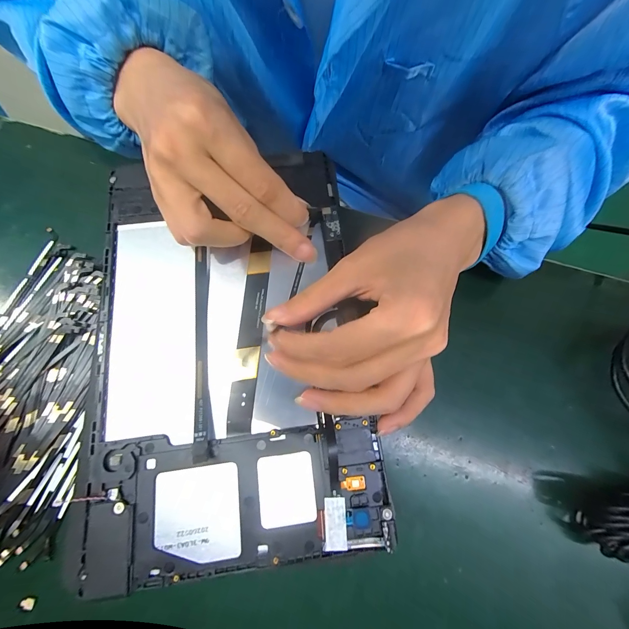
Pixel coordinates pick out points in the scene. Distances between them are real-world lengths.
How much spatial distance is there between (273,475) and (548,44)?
1.065 ft

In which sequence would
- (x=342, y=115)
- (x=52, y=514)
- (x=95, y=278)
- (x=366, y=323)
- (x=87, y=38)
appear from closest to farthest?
(x=366, y=323) → (x=87, y=38) → (x=52, y=514) → (x=95, y=278) → (x=342, y=115)

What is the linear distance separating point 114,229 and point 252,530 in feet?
0.634

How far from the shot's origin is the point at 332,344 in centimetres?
12.9

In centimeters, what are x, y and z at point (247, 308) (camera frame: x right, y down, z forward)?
(-4.1, -0.3, 16.9)

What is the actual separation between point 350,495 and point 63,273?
0.268m

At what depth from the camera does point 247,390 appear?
0.155 meters

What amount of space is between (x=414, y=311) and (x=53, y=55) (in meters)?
0.247

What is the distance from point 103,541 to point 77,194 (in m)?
0.275

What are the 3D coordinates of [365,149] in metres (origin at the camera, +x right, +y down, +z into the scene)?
(0.054, -0.176, 0.299)

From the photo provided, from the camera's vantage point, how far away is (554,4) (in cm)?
17.0

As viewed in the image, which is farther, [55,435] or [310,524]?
[55,435]

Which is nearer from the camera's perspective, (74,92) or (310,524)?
(310,524)

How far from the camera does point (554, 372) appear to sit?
0.219 meters

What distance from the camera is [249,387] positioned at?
156 mm

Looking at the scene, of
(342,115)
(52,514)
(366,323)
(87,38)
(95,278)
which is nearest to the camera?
(366,323)

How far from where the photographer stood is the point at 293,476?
0.475 feet

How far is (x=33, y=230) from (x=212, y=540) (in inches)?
11.18

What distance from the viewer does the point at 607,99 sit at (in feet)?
0.616

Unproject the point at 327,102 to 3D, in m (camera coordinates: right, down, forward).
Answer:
(0.011, -0.174, 0.228)

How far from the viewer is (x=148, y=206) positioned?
0.599 feet

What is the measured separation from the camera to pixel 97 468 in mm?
141

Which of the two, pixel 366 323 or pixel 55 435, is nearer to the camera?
pixel 366 323
